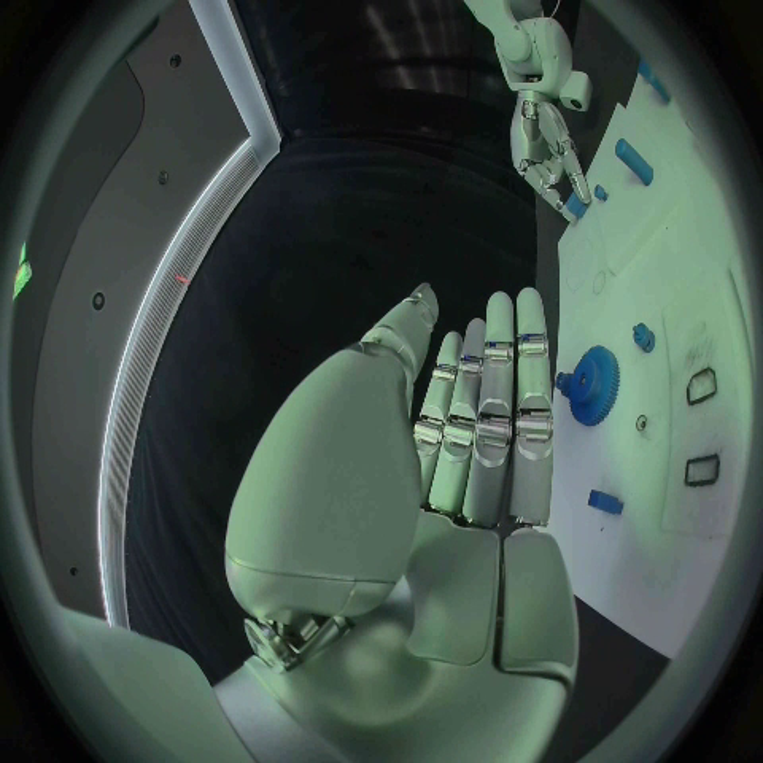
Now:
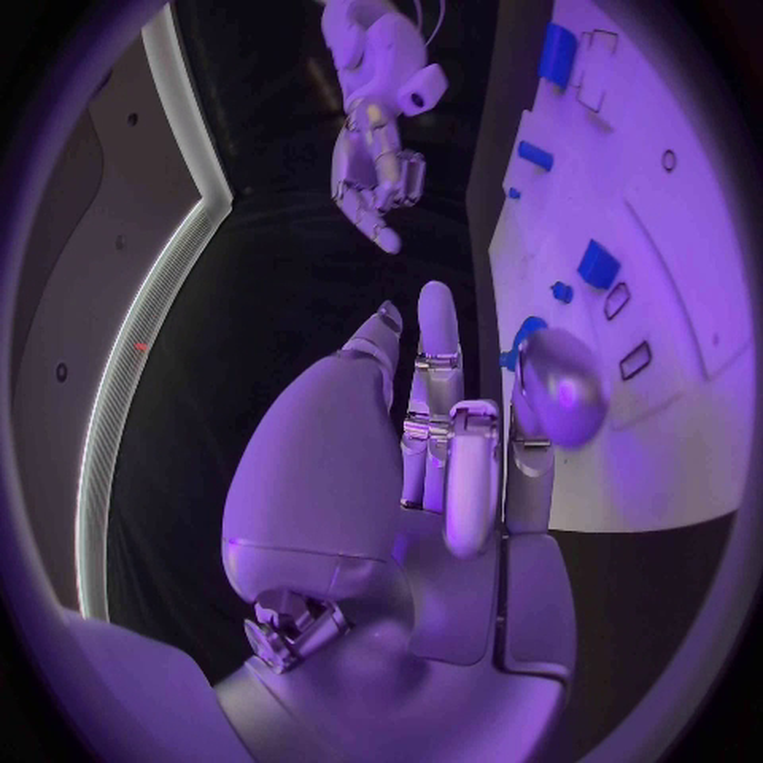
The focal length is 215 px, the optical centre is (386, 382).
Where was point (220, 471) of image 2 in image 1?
[246, 413]
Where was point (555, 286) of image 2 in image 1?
[637, 328]
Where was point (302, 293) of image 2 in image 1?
[348, 245]
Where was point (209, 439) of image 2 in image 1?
[238, 380]
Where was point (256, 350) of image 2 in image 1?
[294, 297]
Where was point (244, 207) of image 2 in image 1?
[292, 149]
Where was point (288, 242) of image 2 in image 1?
[337, 190]
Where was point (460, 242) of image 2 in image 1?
[521, 222]
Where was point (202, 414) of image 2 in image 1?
[235, 354]
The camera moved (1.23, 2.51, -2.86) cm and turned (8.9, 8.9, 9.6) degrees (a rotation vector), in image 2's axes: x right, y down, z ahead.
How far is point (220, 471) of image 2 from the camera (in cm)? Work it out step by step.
In image 1: (246, 413)
Lens distortion: too large to triangulate
Depth ≈ 55.0 cm
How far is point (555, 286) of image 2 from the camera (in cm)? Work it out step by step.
In image 1: (637, 328)
Lens distortion: too large to triangulate
Depth ≈ 15.1 cm
